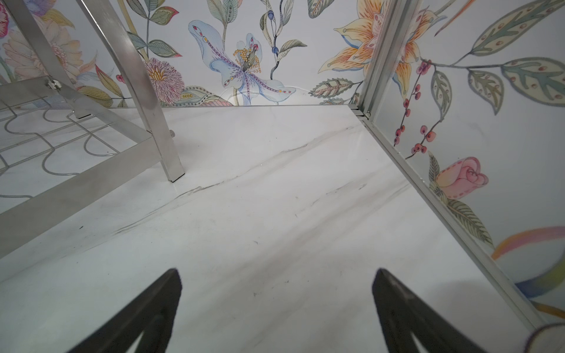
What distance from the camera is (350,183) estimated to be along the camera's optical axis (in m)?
0.268

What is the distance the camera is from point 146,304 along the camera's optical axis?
0.071 metres

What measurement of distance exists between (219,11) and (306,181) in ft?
1.108

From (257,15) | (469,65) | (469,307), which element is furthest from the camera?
(257,15)

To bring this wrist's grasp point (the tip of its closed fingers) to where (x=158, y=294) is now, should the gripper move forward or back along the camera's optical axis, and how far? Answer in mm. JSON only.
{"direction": "back", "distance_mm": 17}

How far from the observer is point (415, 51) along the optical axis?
0.356 metres

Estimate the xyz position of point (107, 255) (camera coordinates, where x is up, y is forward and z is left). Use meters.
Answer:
(-0.079, 0.188, 0.159)

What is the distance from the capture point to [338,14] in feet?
1.249

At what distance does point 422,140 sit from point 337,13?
0.274 metres

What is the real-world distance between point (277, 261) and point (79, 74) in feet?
1.693

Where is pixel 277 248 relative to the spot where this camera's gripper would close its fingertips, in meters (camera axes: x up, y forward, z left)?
(-0.027, 0.105, -0.004)

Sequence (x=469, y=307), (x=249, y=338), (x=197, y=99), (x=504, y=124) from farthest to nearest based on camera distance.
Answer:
(x=197, y=99) > (x=504, y=124) > (x=469, y=307) > (x=249, y=338)

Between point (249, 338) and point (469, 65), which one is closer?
point (249, 338)

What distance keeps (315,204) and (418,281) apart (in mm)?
117

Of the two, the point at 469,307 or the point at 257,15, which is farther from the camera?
the point at 257,15

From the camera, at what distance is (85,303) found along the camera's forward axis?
16.0 cm

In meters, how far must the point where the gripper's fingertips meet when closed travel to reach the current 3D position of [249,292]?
0.094

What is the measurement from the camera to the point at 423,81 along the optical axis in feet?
1.122

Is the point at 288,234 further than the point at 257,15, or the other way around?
the point at 257,15

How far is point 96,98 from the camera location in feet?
1.387

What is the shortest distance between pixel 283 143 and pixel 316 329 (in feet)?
0.767

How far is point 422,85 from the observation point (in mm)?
344

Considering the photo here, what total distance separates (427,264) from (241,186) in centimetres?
21.4

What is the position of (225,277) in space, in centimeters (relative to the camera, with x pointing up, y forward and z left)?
(-9.3, 17.8, 4.5)

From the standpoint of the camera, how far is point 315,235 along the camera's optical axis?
212 millimetres

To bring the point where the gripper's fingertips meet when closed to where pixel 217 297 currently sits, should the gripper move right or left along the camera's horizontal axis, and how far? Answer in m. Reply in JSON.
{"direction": "left", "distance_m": 0.048}

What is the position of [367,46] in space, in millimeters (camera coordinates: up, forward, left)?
(238, 416, -195)
